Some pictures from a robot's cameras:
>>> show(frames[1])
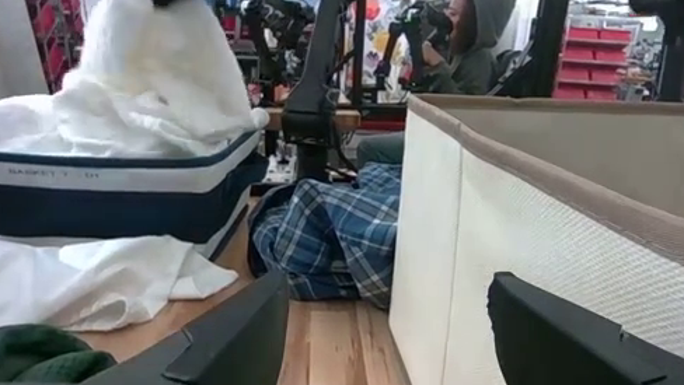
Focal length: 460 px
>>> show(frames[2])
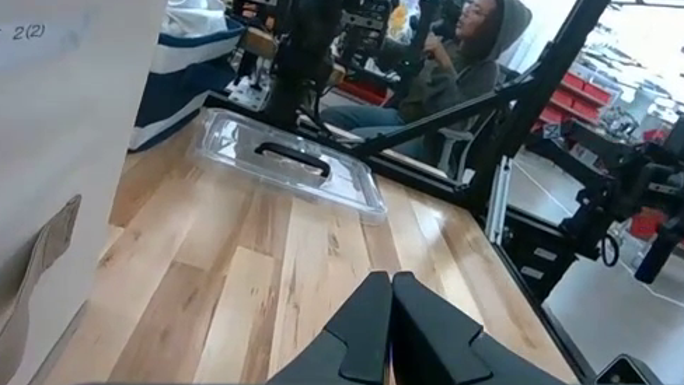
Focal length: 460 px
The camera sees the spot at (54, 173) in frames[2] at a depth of 16 centimeters.
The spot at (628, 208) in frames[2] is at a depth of 77 centimeters.
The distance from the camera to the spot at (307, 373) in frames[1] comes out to 34 centimeters.
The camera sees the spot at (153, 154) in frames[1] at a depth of 49 centimeters.
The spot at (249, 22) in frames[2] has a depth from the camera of 60 centimeters.
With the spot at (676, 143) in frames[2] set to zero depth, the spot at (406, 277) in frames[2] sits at -61 centimeters.
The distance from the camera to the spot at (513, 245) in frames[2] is 83 centimeters.
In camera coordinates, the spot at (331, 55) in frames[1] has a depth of 71 centimeters.
